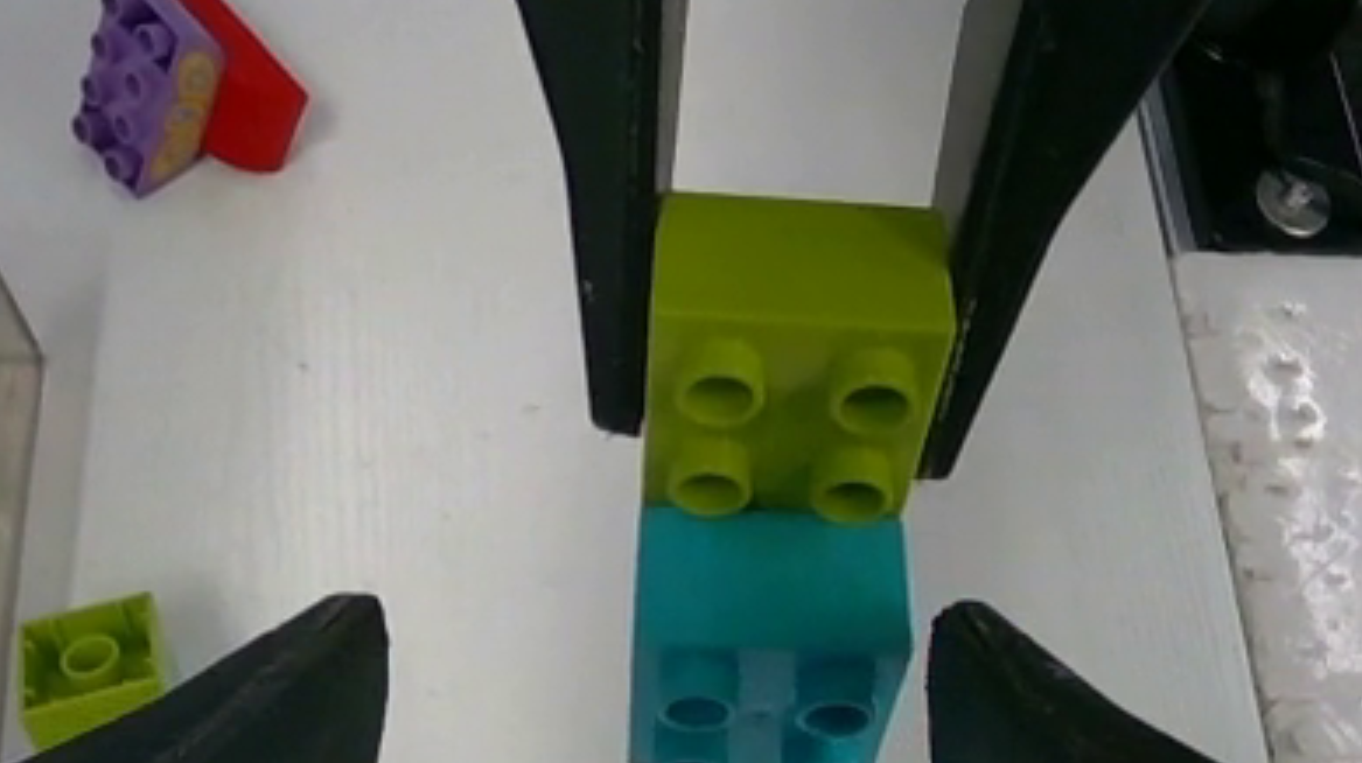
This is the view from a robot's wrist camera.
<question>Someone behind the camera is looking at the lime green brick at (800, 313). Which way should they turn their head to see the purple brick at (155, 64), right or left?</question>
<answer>Left.</answer>
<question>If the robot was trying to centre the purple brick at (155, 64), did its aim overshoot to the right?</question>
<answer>Yes.</answer>
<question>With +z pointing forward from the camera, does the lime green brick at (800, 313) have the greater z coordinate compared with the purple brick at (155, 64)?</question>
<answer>No.</answer>
